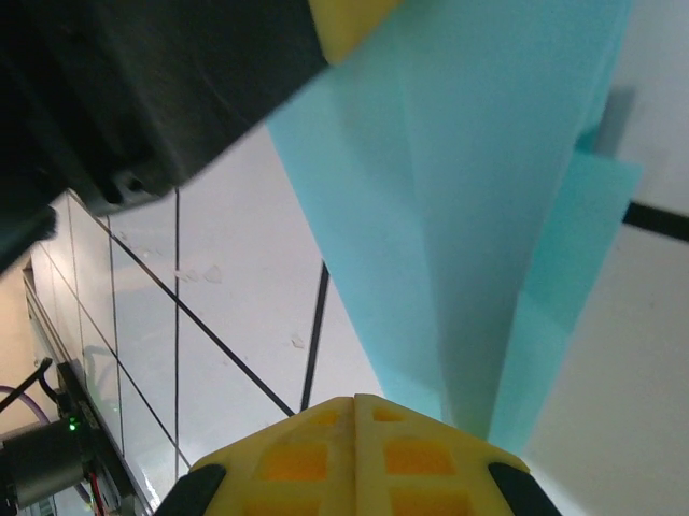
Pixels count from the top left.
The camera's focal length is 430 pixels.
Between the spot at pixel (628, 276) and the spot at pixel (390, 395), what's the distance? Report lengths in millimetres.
I get 66 mm.

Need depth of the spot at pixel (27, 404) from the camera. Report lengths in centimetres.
It's roughly 45.6 cm from the lens.

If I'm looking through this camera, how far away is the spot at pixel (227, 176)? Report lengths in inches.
Depth: 6.2 in.

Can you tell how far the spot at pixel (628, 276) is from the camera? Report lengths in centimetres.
I'd say 7.1 cm.

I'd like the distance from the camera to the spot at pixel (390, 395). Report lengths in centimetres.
11.5 cm from the camera.

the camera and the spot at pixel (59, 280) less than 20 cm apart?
No.

